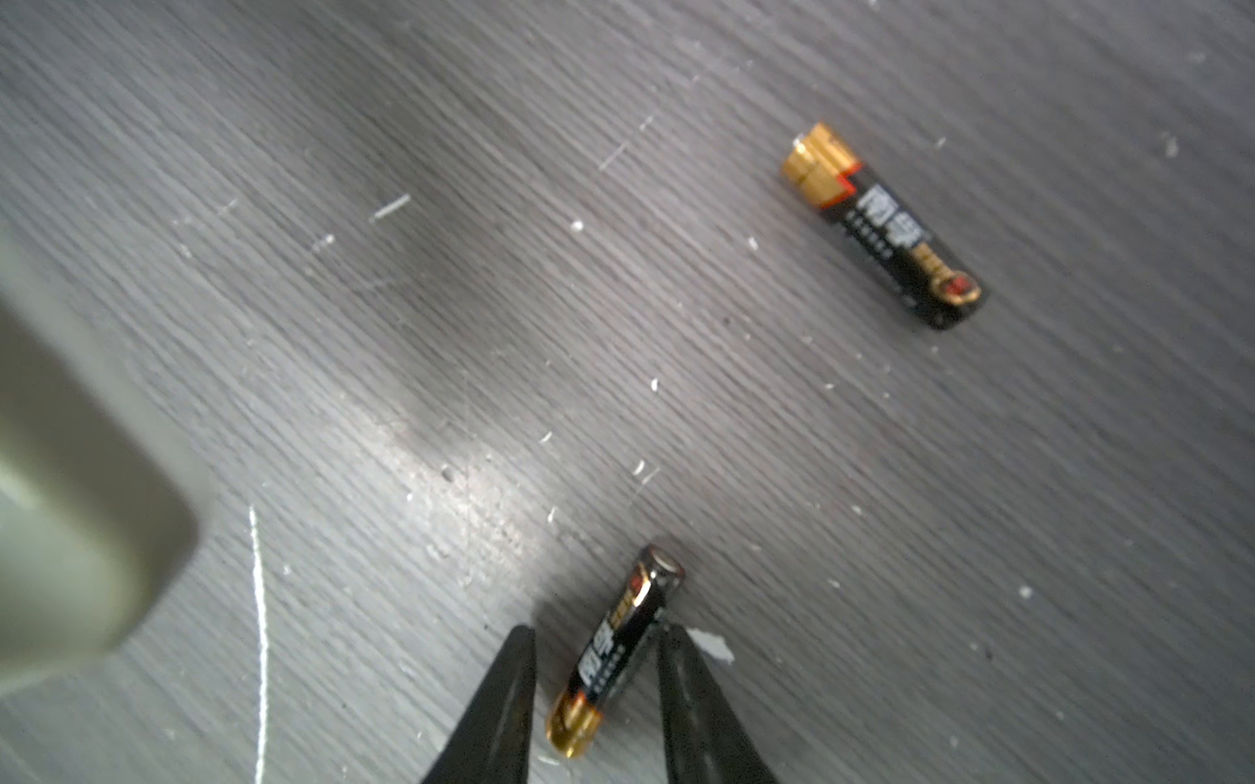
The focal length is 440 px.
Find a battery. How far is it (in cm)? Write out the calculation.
Position in the image: (838, 183)
Opposite edges: (797, 138), (965, 317)
Span in the image = √((965 - 797)² + (317 - 138)²) = 245 px
Physical span ≈ 4.3 cm
Depth = focal length × physical span / span in the image = 440 × 4.3 / 245 = 7.7 cm
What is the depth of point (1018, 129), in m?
0.085
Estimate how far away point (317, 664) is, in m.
0.107
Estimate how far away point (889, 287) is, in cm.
8.9
